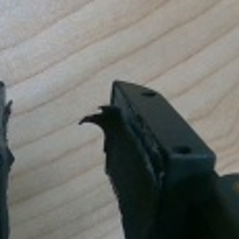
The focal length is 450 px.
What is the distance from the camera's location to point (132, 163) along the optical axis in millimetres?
95

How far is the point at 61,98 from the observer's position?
14.0 centimetres

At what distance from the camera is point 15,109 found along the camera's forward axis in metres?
0.135

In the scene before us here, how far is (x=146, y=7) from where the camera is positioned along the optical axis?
159 millimetres

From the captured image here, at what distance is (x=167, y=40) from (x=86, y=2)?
30mm

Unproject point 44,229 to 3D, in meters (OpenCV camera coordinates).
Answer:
(-0.022, 0.032, 0.128)

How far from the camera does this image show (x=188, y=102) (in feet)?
0.507

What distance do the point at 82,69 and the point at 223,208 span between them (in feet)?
0.266

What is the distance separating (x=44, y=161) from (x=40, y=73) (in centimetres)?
2.8

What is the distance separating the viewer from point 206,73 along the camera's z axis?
0.160 m

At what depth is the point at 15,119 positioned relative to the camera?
0.134 metres

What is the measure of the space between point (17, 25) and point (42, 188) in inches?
2.06

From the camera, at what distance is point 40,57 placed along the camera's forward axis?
142 millimetres

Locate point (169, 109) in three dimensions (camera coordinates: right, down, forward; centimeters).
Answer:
(1.0, -0.2, 9.7)

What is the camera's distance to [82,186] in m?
0.135

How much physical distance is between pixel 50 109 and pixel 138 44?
38mm

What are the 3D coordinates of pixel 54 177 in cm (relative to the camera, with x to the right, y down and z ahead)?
(-1.9, 1.7, 13.3)
